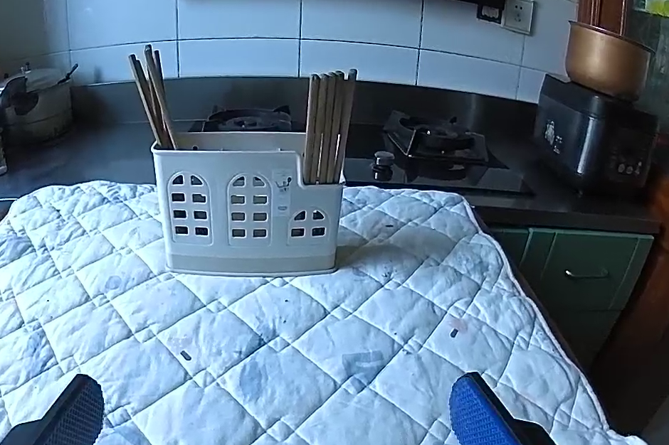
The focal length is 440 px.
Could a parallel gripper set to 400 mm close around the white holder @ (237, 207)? Yes.
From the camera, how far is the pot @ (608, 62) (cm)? Approx. 66.8 cm.
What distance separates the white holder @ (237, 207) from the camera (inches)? Approx. 17.4 in.
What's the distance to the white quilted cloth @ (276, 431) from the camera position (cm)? Approx. 31.0 cm.
